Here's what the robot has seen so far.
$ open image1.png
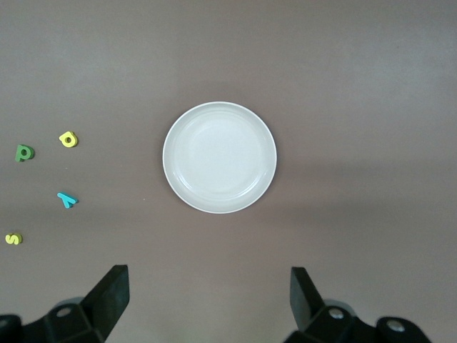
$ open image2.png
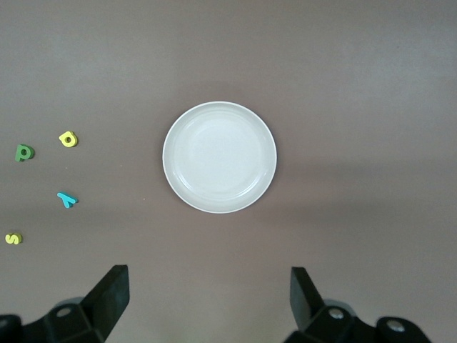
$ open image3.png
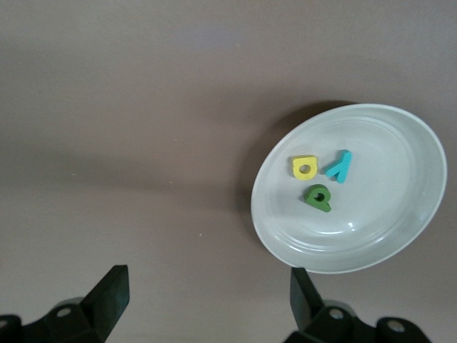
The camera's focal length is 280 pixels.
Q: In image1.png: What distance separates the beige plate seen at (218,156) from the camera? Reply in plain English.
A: 49.9 centimeters, roughly.
